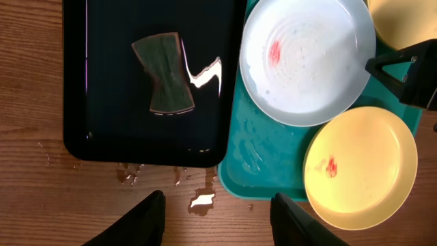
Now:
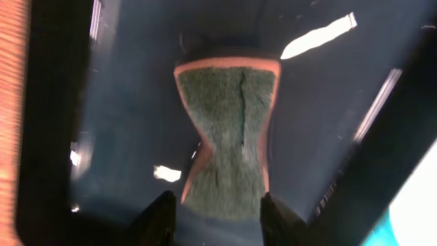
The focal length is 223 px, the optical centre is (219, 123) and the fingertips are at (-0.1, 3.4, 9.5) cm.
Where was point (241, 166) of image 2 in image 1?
[173, 82]
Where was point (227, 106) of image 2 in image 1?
[158, 53]
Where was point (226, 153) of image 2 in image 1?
[163, 75]
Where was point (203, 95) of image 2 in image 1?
[147, 49]
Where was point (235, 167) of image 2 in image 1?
[170, 82]
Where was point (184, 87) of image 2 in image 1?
[137, 49]
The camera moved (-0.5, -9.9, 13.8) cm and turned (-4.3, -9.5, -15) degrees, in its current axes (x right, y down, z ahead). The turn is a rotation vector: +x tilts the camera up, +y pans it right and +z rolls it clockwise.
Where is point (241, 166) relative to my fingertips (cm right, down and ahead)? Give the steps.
Match in image 1: (173, 82)
Lens distortion: small
Corrected for the turn = (173, 82) rotated by (4.3, 9.5, 15) degrees = (224, 60)
Shift in y = 60 − 166 = -106 px
Pixels from centre = 60 − 123 = -63 px
Depth = (focal length × move down − pixels from centre × move ahead) ÷ shift = (223 × (-9.9) − (-63) × 13.8) ÷ (-106) = (-2207.7 − (-869.4)) ÷ (-106) = -1338.3 ÷ (-106) = 12.6 cm
Right of the camera = (x − centre x) × depth ÷ focal length = (241 − 219) × 12.6 ÷ 223 = 1.2 cm
Down from the camera = (y − centre y) × depth ÷ focal length = (166 − 123) × 12.6 ÷ 223 = 2.4 cm
Offset = (right, down, depth) − fingertips = (1.2, 2.4, 12.6) − (-0.1, 3.4, 9.5) = (1.3, -1.0, 3.1) cm
Would closing now pinch that exact spot? no
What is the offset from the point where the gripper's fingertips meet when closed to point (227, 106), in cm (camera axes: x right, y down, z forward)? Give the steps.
Match in image 1: (158, 53)
Lens distortion: small
Corrected for the turn = (158, 53) rotated by (4.3, 9.5, 15) degrees = (217, 27)
Shift in y = 27 − 106 = -79 px
Pixels from centre = 27 − 123 = -96 px
Depth = (focal length × move down − pixels from centre × move ahead) ÷ shift = (223 × (-9.9) − (-96) × 13.8) ÷ (-79) = (-2207.7 − (-1324.8)) ÷ (-79) = -882.9 ÷ (-79) = 11.2 cm
Right of the camera = (x − centre x) × depth ÷ focal length = (227 − 219) × 11.2 ÷ 223 = 0.4 cm
Down from the camera = (y − centre y) × depth ÷ focal length = (106 − 123) × 11.2 ÷ 223 = -0.9 cm
Offset = (right, down, depth) − fingertips = (0.4, -0.9, 11.2) − (-0.1, 3.4, 9.5) = (0.5, -4.3, 1.7) cm
Would closing now pinch that exact spot? no
